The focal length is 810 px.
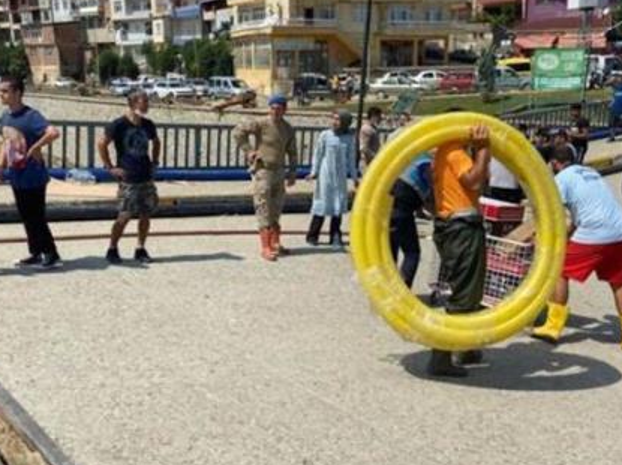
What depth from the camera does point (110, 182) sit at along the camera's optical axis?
12511 millimetres

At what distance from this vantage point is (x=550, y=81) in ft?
80.2

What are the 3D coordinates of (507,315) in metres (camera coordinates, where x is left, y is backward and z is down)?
(-1.30, -5.39, 0.55)

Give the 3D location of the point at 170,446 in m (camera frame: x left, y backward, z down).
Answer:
(0.72, -4.17, 1.10)

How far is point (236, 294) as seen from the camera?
7.22 m

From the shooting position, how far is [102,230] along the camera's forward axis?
9726mm

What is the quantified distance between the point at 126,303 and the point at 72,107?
47.8 metres

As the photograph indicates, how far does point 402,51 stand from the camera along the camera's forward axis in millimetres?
68476

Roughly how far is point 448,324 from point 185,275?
3.24 metres

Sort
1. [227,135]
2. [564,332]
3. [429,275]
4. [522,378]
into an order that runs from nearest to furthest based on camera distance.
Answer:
[522,378] < [564,332] < [429,275] < [227,135]

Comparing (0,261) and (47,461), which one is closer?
(47,461)

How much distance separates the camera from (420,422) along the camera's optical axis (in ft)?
15.6

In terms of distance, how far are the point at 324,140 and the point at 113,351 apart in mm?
4363

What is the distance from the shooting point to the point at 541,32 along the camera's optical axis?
74.6 meters

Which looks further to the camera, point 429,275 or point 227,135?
point 227,135

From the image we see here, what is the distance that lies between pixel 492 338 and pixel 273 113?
13.3ft

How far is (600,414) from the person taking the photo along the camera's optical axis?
16.6ft

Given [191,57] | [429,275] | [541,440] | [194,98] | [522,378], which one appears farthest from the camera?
[191,57]

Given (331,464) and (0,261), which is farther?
(0,261)

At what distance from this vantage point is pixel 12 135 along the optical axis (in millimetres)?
7002

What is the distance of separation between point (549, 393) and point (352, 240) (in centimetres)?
165

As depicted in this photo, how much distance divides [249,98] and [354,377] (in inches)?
652

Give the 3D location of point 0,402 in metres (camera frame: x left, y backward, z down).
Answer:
(1.68, -4.38, 0.92)
